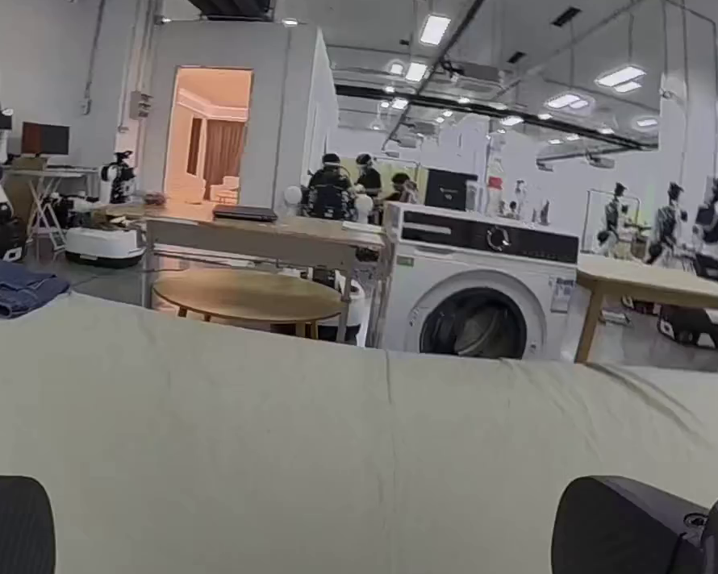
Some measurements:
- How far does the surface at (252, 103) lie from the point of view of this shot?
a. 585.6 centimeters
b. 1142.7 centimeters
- a
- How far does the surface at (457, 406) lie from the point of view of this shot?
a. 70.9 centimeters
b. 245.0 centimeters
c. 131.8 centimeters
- a
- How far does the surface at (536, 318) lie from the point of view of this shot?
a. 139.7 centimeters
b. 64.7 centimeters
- a
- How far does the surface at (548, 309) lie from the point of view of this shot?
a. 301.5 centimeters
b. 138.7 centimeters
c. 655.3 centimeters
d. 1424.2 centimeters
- b
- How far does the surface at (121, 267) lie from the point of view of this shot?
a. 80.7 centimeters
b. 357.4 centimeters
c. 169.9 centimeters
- b
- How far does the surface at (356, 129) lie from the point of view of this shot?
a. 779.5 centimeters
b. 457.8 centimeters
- a
